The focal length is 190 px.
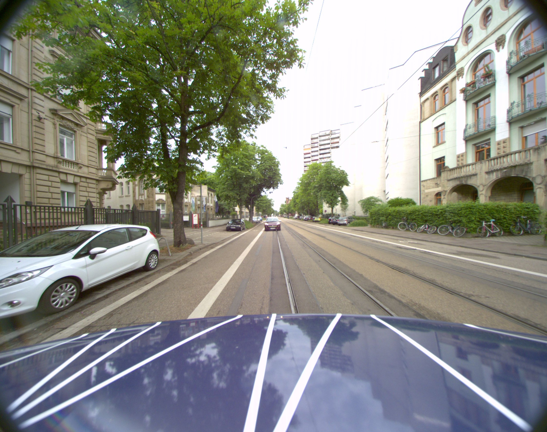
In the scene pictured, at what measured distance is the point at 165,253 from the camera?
28.4 feet

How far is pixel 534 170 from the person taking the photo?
11234mm

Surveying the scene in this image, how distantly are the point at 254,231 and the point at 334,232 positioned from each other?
28.8 ft

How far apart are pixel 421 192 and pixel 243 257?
948 inches

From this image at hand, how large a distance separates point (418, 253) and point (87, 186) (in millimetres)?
21994

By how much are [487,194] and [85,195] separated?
2992cm

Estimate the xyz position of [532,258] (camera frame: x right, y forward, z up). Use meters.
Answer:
(8.76, 6.51, -1.37)

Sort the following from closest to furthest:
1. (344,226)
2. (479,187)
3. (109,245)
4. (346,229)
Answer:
1. (109,245)
2. (479,187)
3. (346,229)
4. (344,226)

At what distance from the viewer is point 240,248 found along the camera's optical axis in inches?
403

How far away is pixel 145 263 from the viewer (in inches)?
221

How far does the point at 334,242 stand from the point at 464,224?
25.8 ft

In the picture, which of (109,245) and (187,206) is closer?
(109,245)

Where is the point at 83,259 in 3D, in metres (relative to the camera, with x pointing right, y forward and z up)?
(-3.84, 3.86, -0.83)

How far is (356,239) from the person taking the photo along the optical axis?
40.1 feet

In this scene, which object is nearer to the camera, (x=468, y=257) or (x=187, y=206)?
(x=468, y=257)

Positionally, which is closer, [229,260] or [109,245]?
[109,245]

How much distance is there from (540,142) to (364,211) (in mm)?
26116

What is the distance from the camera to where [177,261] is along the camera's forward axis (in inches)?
299

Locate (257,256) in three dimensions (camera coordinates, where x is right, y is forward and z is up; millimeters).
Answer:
(-690, 7930, -1595)

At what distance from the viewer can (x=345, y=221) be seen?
27.9 metres

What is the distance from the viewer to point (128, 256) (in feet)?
16.2

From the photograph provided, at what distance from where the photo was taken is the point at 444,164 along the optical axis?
20044 mm

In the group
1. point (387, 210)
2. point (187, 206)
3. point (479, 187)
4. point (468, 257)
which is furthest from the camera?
point (187, 206)
